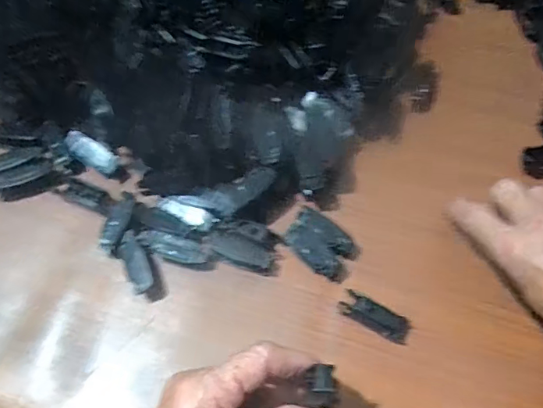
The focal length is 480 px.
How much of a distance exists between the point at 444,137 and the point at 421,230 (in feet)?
0.32

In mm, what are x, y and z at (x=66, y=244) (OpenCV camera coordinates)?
(-158, 31, 372)

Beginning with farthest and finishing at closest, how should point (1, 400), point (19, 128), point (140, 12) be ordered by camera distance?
point (19, 128) → point (140, 12) → point (1, 400)

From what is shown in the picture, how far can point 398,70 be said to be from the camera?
0.44 metres

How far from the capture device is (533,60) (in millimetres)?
458

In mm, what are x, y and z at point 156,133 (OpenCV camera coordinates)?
(-88, -54, 371)

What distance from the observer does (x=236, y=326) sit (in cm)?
34.7

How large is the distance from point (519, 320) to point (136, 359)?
273 millimetres

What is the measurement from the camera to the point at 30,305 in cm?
35.3

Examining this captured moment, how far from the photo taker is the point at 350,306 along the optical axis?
0.34 meters

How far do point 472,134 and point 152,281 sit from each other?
0.30m

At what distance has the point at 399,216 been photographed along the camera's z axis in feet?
1.28

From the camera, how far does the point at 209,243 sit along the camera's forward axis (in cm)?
36.2

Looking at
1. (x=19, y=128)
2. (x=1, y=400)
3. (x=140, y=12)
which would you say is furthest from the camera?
(x=19, y=128)

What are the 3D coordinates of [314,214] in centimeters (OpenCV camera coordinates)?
(3.2, 0.8, 36.9)

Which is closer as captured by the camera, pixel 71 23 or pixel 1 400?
pixel 1 400

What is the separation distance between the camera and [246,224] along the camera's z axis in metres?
0.36

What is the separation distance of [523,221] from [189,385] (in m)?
0.23

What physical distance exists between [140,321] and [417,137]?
0.904 feet

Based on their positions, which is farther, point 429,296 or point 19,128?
point 19,128

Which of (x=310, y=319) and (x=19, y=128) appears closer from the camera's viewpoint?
(x=310, y=319)

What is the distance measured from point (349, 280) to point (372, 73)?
18.9 cm

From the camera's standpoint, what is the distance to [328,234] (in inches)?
14.23
